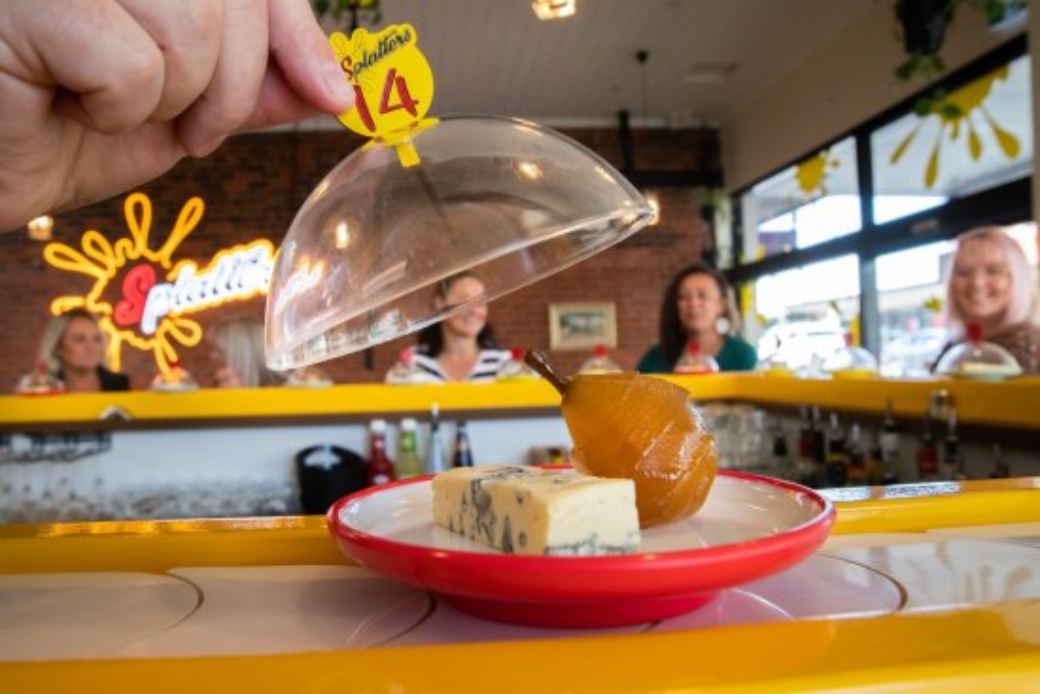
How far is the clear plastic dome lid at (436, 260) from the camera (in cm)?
75.0
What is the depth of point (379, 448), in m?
2.725
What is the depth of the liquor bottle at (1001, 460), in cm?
183.1
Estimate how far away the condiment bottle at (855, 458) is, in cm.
229.9
